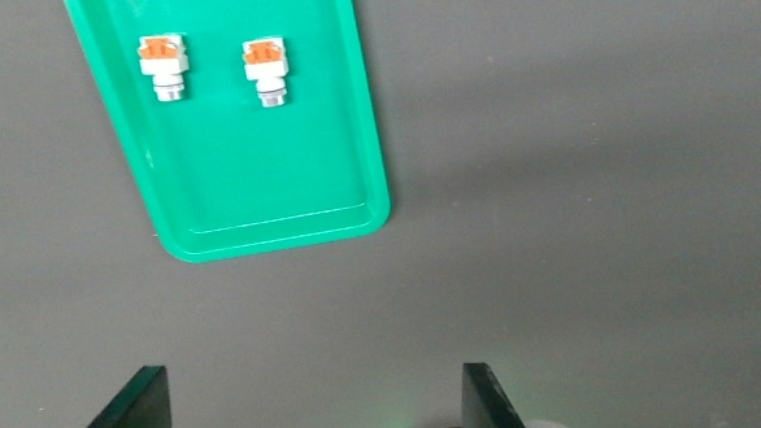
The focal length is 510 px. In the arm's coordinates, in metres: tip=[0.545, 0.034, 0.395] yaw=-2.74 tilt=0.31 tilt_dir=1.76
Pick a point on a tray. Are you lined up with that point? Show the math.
Tray: at (281, 169)
Going straight down, the gripper lands at: (362, 129)
Error right in the picture ≈ -0.091 m
Error up in the picture ≈ -0.050 m
Picture right, in the arm's axes = (cos(yaw), sin(yaw)) = (cos(-2.74), sin(-2.74)) = (-0.920, -0.391)
Picture up, in the arm's axes = (-sin(yaw), cos(yaw)) = (0.391, -0.920)
Move = error right * picture right + error up * picture up = -0.091 * (-0.920, -0.391) + (-0.050) * (0.391, -0.920) = (0.064, 0.082) m
New position = tip + move = (0.545, 0.034) + (0.064, 0.082) = (0.609, 0.116) m
Length of the move = sqrt(0.064^2 + 0.082^2) = 0.104 m
Lined up (within 0.02 m)? 0.104 >= 0.02, so no
